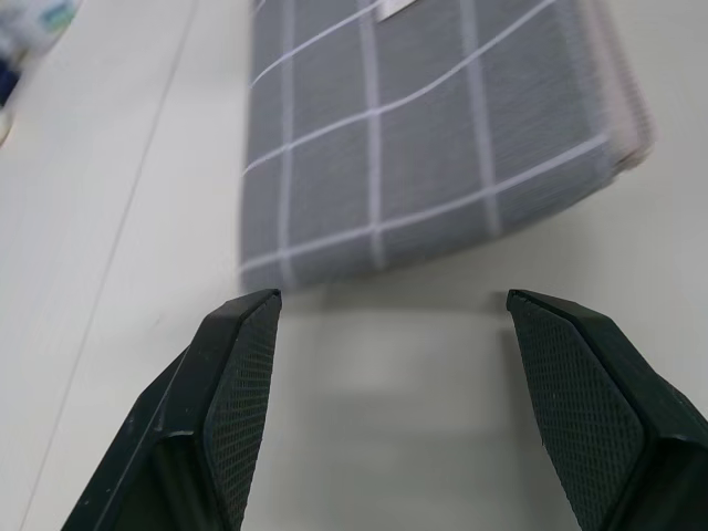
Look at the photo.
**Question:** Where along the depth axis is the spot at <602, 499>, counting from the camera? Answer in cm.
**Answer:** Estimated at 6.6 centimeters.

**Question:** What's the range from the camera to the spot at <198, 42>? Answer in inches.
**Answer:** Around 10.1 inches.

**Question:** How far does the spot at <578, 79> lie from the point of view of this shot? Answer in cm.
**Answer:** Roughly 8.6 centimeters from the viewpoint.

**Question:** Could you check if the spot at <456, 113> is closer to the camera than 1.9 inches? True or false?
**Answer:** False

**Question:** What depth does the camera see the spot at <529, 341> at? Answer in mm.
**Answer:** It's roughly 93 millimeters from the lens.

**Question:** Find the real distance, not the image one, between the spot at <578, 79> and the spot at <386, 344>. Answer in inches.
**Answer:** I get 2.9 inches.

